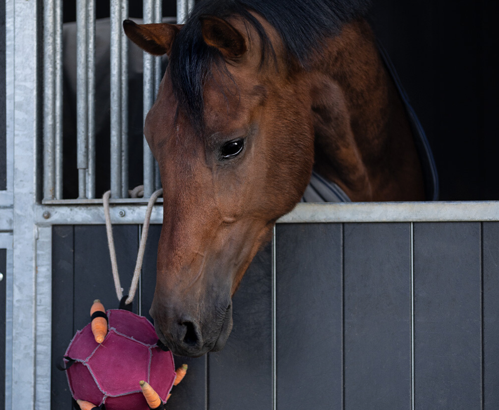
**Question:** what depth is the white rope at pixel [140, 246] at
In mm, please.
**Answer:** The camera is 1290 mm from the white rope at pixel [140, 246].

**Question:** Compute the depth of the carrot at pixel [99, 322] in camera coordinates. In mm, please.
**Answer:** 1221 mm or so.

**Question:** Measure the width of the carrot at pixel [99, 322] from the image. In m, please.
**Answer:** 0.028 m wide.

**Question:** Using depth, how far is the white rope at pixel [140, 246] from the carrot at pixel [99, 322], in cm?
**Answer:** Just about 16.7 cm.

